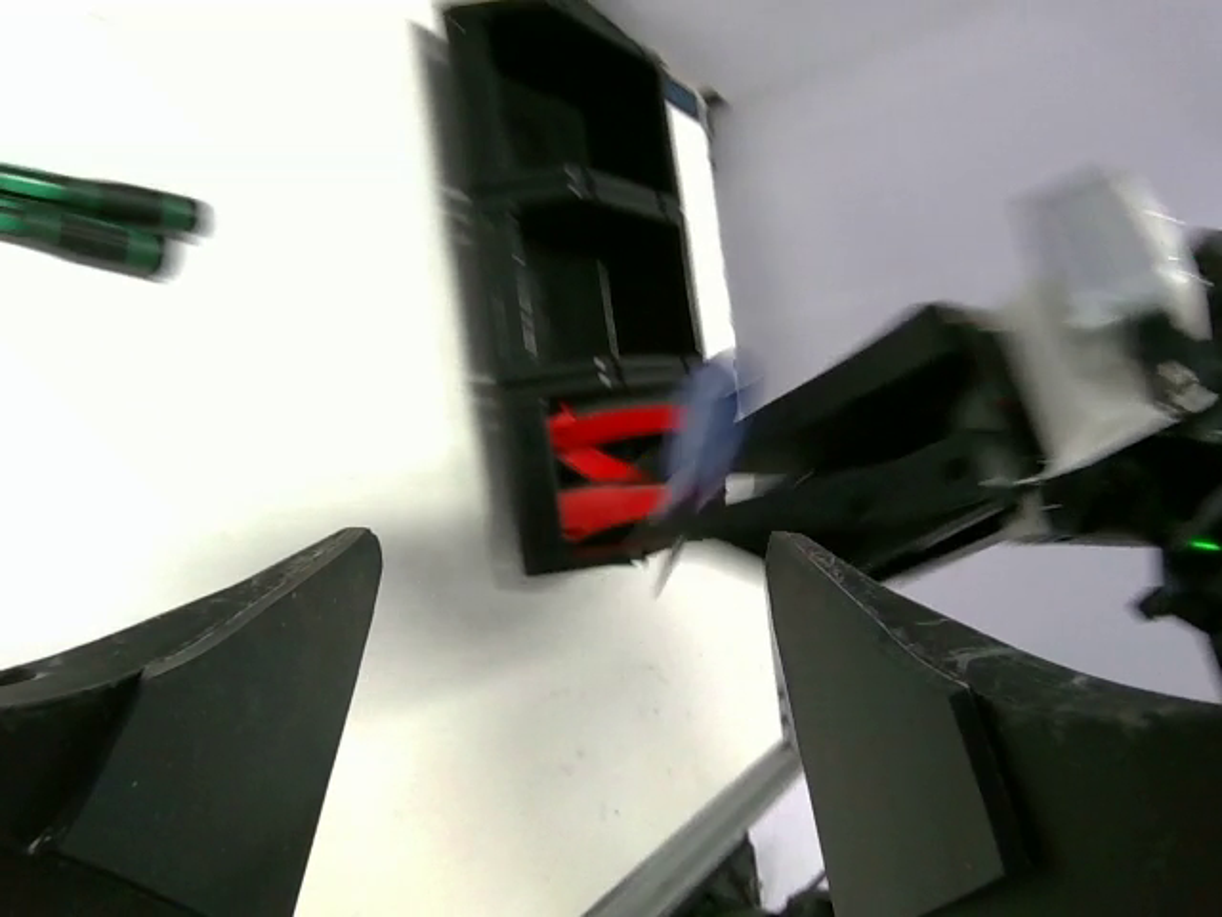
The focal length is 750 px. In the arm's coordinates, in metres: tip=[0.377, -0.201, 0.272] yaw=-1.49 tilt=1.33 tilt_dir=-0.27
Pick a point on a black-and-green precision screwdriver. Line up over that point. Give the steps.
Black-and-green precision screwdriver: at (146, 209)
Spot straight below the gripper: (66, 603)
Error right in the picture: about -0.007 m, after correcting for the viewing angle (in raw pixels, the point is right of the landing spot)
Error up in the picture: about 0.166 m
Picture right, in the arm's axes = (cos(yaw), sin(yaw)) = (cos(-1.49), sin(-1.49)) = (0.081, -0.997)
Picture up, in the arm's axes = (-sin(yaw), cos(yaw)) = (0.997, 0.081)
Move = error right * picture right + error up * picture up = -0.007 * (0.081, -0.997) + 0.166 * (0.997, 0.081) = (0.165, 0.020) m
Target = tip + move = (0.377, -0.201) + (0.165, 0.020) = (0.542, -0.181) m
Distance to move = sqrt(0.165^2 + 0.020^2) = 0.166 m
Lined up before the move (within 0.02 m)? 0.166 >= 0.02, so no
